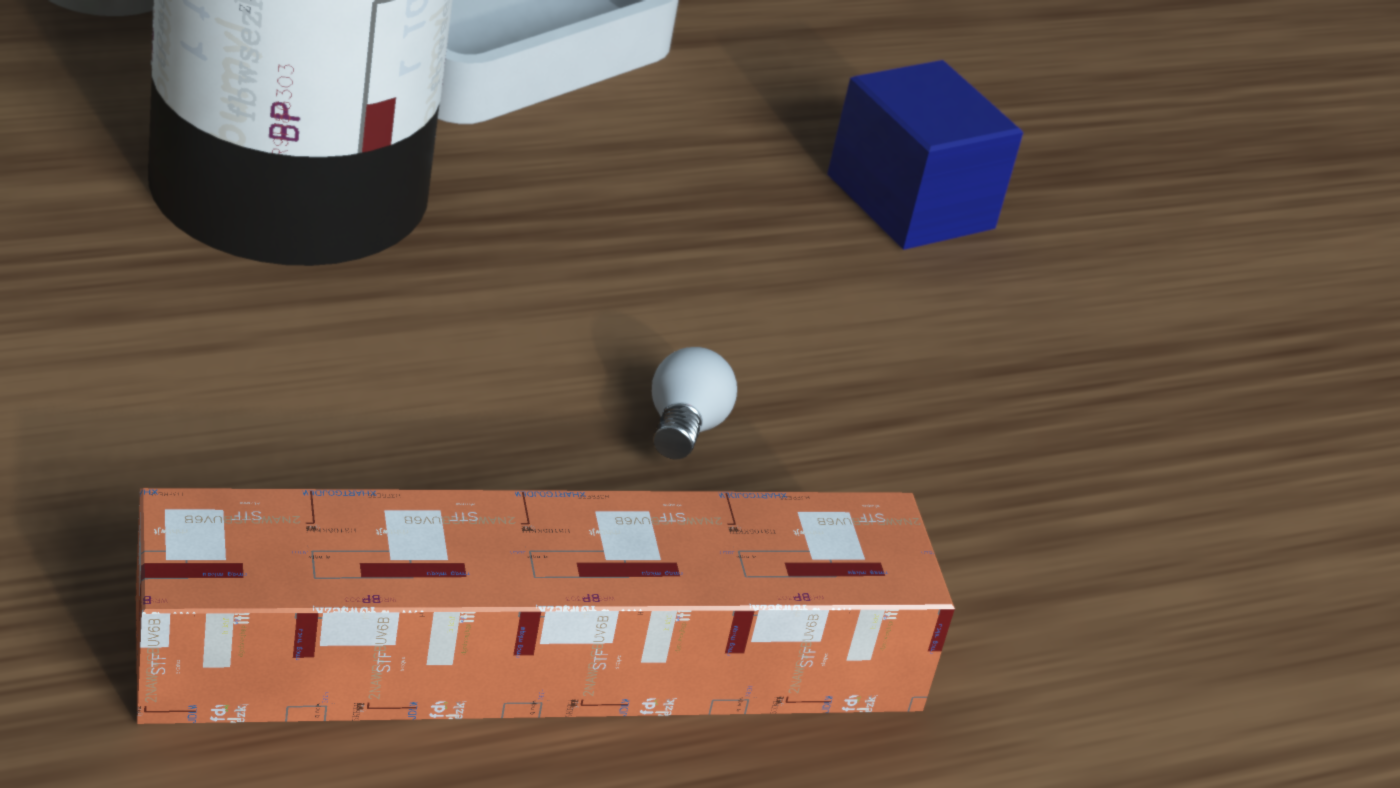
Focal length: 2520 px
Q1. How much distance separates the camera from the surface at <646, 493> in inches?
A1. about 25.5 inches

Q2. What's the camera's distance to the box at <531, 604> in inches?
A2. about 24.0 inches

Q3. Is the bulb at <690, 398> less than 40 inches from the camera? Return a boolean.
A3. true

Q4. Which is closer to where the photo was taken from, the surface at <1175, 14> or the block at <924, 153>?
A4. the block at <924, 153>

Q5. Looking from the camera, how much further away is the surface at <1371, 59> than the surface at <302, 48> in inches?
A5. about 10.6 inches

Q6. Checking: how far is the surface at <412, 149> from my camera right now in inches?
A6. about 30.0 inches

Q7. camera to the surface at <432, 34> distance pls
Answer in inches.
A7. about 29.2 inches

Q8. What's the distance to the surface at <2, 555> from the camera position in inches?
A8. about 25.5 inches

